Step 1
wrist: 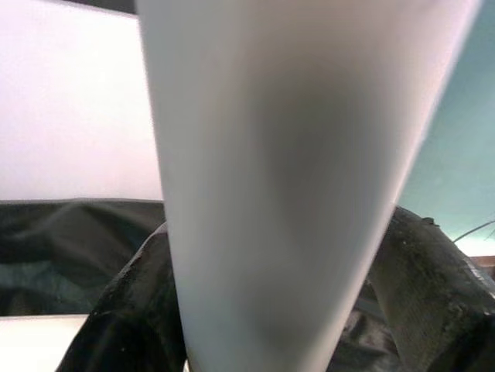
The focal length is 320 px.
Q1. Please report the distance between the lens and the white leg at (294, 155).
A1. About 5.1 centimetres.

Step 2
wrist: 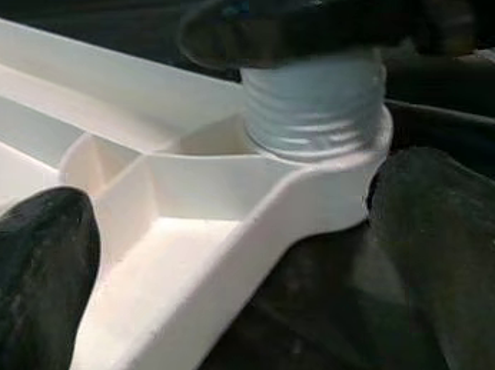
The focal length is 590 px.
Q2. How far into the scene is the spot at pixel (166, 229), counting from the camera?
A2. It's about 21.2 centimetres away.

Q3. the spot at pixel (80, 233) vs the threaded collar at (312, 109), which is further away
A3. the threaded collar at (312, 109)

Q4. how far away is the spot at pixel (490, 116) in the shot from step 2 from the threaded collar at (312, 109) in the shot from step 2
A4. They're about 10.4 centimetres apart.

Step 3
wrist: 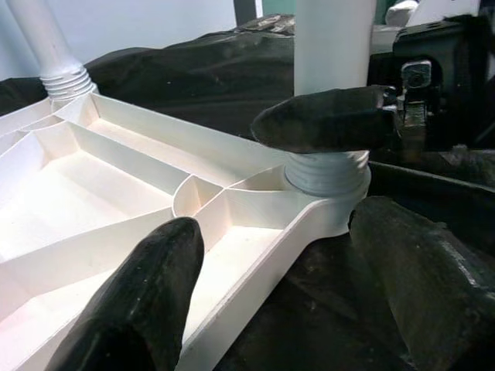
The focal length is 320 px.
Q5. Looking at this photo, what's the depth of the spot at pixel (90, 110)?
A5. Roughly 33.8 centimetres.

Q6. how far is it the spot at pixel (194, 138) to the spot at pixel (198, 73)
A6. Estimated: 20.8 centimetres.

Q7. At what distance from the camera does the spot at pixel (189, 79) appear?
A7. Roughly 41.6 centimetres from the viewpoint.

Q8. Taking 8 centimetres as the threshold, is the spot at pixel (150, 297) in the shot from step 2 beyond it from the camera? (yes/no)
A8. Yes.

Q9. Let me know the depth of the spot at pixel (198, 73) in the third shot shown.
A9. The spot at pixel (198, 73) in the third shot shown sits about 43.0 centimetres away.

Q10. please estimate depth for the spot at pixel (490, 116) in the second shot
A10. It's about 24.4 centimetres away.

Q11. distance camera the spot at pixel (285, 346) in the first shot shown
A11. Approximately 6.2 centimetres.

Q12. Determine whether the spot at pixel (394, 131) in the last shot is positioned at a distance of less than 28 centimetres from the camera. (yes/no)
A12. Yes.

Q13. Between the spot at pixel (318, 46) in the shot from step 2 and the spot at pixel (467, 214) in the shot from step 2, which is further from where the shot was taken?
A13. The spot at pixel (318, 46) in the shot from step 2, I'd say.

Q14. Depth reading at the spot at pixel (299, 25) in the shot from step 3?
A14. Estimated at 13.4 centimetres.

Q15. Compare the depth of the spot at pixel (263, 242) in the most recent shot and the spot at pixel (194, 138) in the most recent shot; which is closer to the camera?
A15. The spot at pixel (263, 242) in the most recent shot, I think.

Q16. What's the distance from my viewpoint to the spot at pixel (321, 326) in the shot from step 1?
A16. Somewhere near 6.3 centimetres.

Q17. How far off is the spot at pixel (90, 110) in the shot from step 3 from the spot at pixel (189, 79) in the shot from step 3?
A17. Somewhere around 13.3 centimetres.

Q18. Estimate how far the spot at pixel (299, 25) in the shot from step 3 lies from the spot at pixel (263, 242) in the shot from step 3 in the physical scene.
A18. 11.7 centimetres

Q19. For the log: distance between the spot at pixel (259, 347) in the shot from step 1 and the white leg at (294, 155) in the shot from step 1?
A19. I get 3.8 centimetres.

